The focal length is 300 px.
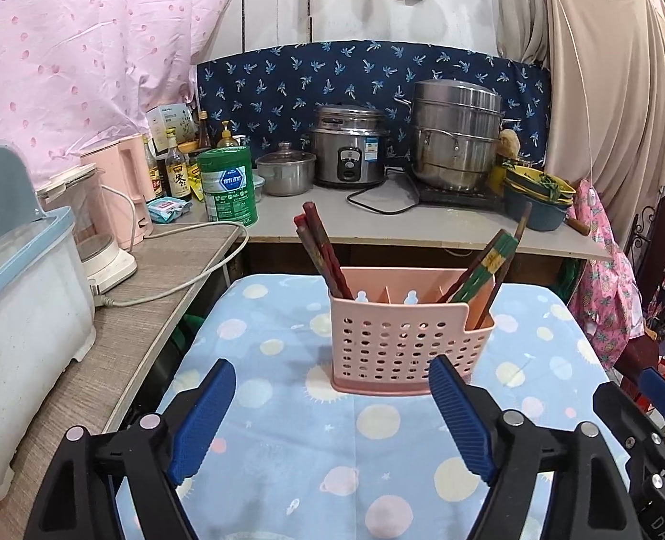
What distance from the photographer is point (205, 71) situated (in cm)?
91.7

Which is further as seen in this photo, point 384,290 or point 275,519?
point 384,290

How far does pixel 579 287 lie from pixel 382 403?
880mm

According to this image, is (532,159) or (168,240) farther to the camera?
(532,159)

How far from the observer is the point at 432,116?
27.47 inches

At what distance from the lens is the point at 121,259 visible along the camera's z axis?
45.6 centimetres

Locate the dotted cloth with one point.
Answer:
[309, 452]

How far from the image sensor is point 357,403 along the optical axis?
330mm

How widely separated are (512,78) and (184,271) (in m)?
1.28

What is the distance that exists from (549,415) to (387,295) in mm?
281

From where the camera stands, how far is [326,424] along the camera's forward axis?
306mm

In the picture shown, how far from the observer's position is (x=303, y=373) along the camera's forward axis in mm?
371

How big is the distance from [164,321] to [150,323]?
22 mm

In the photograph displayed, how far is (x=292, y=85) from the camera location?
0.96 meters

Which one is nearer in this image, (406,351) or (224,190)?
(406,351)

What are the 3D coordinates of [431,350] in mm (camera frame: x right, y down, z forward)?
(107, 87, 297)

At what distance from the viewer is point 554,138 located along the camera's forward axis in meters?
0.81

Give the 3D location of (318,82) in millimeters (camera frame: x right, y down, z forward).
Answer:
(-51, -704, 942)
